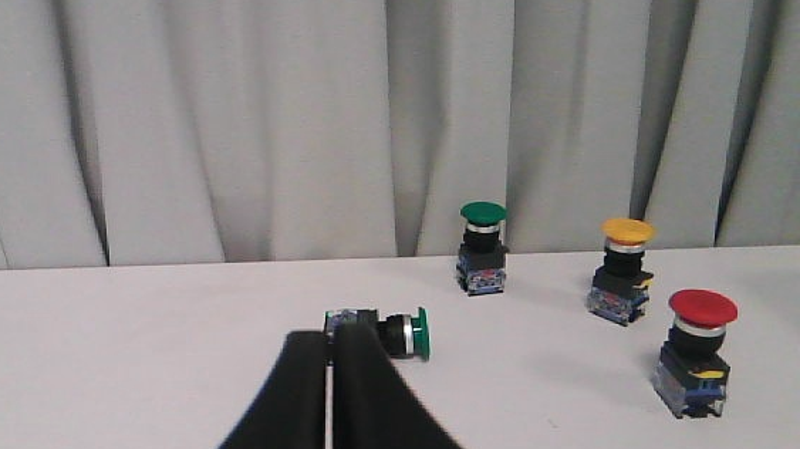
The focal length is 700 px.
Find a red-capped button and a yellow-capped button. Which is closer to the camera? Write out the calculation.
Red-capped button: at (701, 307), depth ~ 43.4 cm
Yellow-capped button: at (624, 230), depth ~ 54.2 cm
Depths: 43.4 < 54.2
Answer: red-capped button
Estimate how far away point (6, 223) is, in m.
0.668
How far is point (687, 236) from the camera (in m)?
0.690
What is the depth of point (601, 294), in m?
0.567
